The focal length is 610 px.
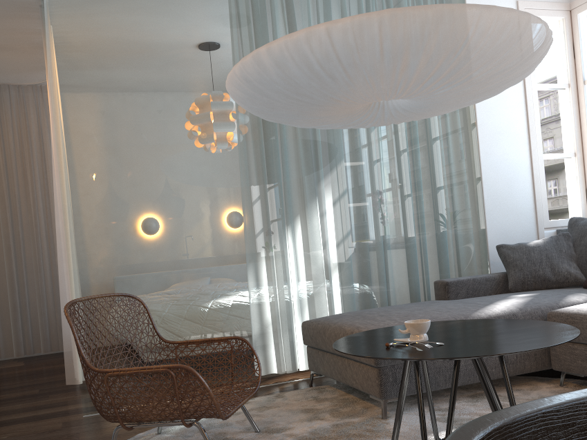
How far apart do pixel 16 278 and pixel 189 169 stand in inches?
130

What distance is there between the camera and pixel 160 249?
3.65 meters

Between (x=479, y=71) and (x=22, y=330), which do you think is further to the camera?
(x=22, y=330)

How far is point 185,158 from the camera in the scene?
12.3 ft

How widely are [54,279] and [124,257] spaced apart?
9.78 feet

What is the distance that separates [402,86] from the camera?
253 centimetres

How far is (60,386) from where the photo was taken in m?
4.45

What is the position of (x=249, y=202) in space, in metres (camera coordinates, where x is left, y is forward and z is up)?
(0.28, 3.87, 0.11)

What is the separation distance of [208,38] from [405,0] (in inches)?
57.1

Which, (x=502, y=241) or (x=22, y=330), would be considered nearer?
(x=502, y=241)

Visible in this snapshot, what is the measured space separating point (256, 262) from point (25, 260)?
3.39 meters

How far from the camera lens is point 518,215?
15.0 feet

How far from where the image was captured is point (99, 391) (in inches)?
92.4

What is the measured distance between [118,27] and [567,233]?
311 cm

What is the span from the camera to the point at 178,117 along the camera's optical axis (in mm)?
3760

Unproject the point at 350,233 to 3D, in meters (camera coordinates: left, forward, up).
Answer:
(-0.38, 4.09, -0.09)

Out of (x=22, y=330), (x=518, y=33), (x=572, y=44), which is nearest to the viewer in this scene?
(x=518, y=33)

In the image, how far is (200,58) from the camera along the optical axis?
151 inches

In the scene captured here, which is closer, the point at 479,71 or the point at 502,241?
the point at 479,71

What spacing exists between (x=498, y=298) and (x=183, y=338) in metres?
1.88

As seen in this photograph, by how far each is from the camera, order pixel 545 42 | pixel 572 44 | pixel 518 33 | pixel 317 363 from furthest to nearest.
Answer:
pixel 572 44 > pixel 317 363 > pixel 545 42 > pixel 518 33

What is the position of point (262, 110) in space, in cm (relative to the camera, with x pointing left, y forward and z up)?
(15, 290, 51)

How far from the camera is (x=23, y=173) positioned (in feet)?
20.3
